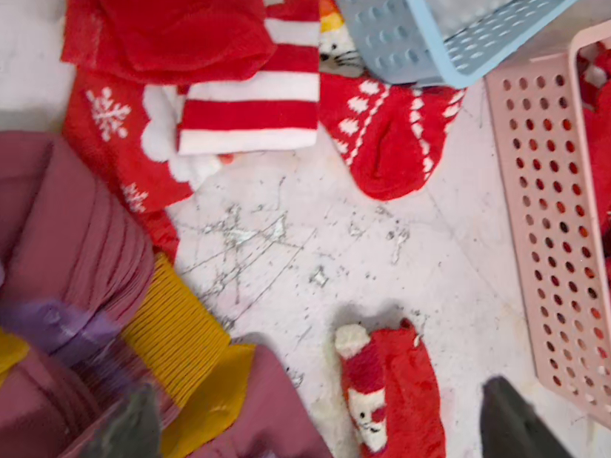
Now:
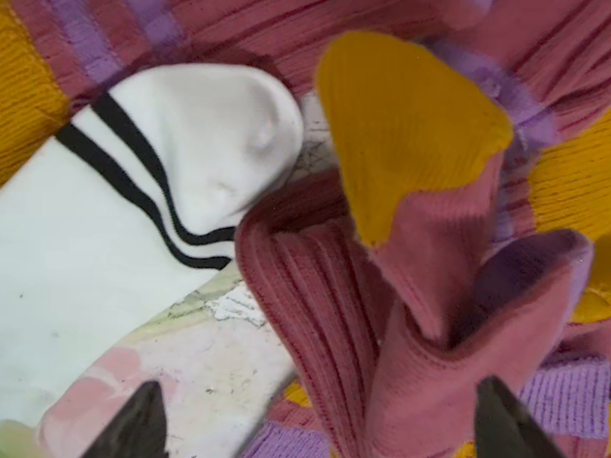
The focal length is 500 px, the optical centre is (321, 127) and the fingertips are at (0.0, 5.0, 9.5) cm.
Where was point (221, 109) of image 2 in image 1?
out of view
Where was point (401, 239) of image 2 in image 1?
out of view
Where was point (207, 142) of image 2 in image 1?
out of view
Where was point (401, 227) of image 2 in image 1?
out of view
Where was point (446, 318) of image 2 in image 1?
out of view
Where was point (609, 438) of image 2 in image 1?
out of view
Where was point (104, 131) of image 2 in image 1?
out of view
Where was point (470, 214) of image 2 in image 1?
[24, 413]
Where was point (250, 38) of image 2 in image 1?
out of view
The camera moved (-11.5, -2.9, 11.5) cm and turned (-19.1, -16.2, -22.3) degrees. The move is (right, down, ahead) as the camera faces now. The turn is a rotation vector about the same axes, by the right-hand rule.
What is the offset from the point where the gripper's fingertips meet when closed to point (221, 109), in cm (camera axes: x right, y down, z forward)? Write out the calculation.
Match in image 1: out of view, so can't triangulate
Depth ≈ 15.1 cm
Right of the camera = (x - centre x) · depth / focal length = (221 - 321) · 15.1 / 500 = -3.0 cm
Down from the camera = (y - centre y) · depth / focal length = (109 - 127) · 15.1 / 500 = -0.5 cm
Offset = (right, down, depth) - fingertips = (-3.0, -0.5, 15.1) - (0.0, 5.0, 9.5) = (-3.0, -5.5, 5.6) cm
Would closing now pinch that exact spot? no
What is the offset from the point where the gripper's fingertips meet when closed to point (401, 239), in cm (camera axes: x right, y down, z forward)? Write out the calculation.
Match in image 1: out of view, so can't triangulate
Depth ≈ 10.7 cm
Right of the camera ≈ 1.7 cm
Down from the camera ≈ 2.2 cm
Offset = (right, down, depth) - fingertips = (1.7, 2.2, 10.7) - (0.0, 5.0, 9.5) = (1.7, -2.8, 1.2) cm
Would closing now pinch that exact spot? no
